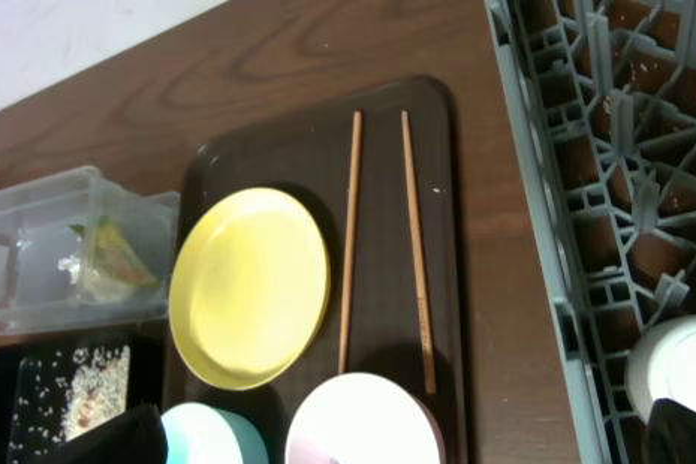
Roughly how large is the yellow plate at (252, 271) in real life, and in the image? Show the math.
True size ~ 18.3 cm
Edge pixels: (249, 189), (249, 388)
Apparent size = 388 - 189 = 199 px
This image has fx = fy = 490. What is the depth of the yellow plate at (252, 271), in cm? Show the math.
Distance = focal length * true size / apparent size = 490 * 18.3 / 199 = 45.1 cm
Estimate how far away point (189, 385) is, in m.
0.467
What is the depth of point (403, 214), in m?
0.403
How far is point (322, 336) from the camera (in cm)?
41.3
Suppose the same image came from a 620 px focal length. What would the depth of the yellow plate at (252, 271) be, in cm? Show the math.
Distance = focal length * true size / apparent size = 620 * 18.3 / 199 = 57.0 cm
